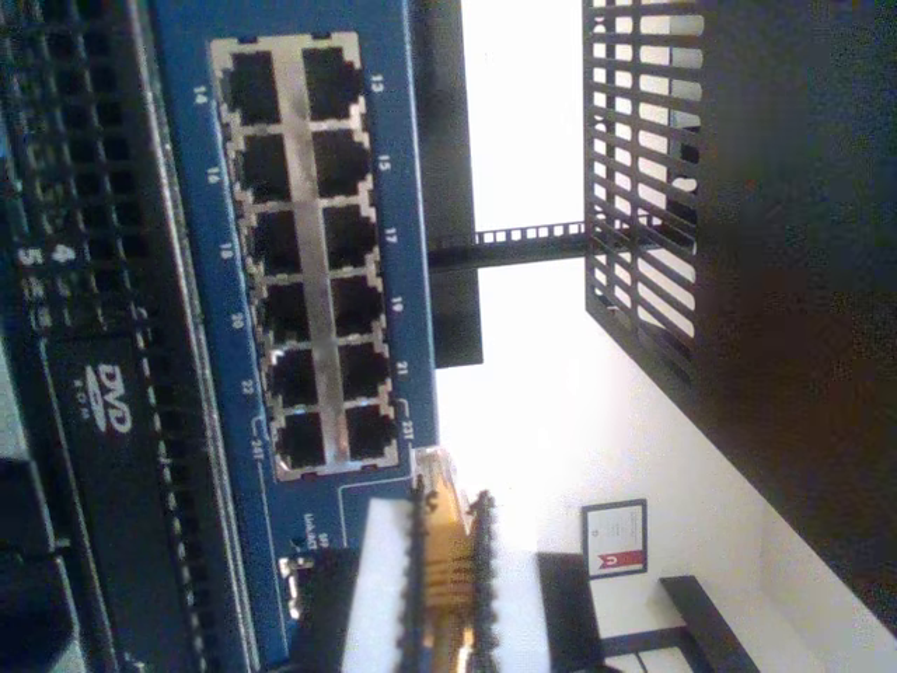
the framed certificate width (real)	14.8 inches
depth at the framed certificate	185.4 inches
